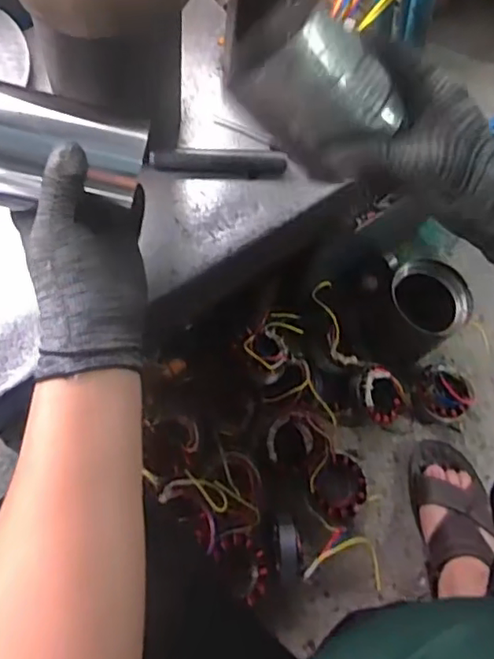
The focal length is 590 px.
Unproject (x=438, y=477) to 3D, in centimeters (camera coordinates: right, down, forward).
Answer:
(28.0, 20.2, 95.4)

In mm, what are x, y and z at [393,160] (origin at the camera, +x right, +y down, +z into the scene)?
(85, -99, 330)

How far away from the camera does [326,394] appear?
0.95 meters

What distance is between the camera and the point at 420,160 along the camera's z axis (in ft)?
1.08

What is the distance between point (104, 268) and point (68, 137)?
93mm

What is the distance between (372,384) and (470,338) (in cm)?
23.0

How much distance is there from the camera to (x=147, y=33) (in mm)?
435

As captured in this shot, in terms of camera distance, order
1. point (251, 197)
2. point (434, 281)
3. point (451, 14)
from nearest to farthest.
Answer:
point (251, 197) < point (434, 281) < point (451, 14)

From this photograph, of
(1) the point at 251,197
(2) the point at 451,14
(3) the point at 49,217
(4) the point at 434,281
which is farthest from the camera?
(2) the point at 451,14

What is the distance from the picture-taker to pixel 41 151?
14.88 inches

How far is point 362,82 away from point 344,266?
65.1cm

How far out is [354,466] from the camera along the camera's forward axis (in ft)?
3.10

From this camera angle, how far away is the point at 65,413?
1.239 ft

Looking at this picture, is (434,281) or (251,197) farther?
(434,281)

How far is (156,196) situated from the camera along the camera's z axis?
0.58m

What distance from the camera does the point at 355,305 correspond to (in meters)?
1.01

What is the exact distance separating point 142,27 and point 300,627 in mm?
795

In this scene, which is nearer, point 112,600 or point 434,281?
point 112,600

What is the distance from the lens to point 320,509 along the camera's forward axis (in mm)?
925

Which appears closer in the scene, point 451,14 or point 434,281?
point 434,281

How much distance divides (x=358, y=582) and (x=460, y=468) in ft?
0.73

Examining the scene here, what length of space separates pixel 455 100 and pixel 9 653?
1.301 feet

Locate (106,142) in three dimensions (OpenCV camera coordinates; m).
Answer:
(-0.098, -0.131, 0.385)
